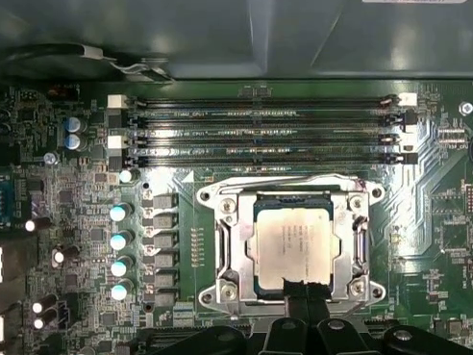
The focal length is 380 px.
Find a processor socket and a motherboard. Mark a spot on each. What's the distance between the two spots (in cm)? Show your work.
Processor socket: pixel (293, 229), depth ≈ 20.4 cm
Motherboard: pixel (139, 196), depth ≈ 20.8 cm
Difference in the image plane ≈ 8.6 cm
Depth difference = 20.8 - 20.4 = 0.4 cm
Straight-line distance = √(difference in the image plane² + depth difference²) = √(8.6² + 0.4²) = 8.6 cm
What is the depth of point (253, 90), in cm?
21.0
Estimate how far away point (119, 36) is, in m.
0.145
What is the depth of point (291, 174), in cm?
21.0
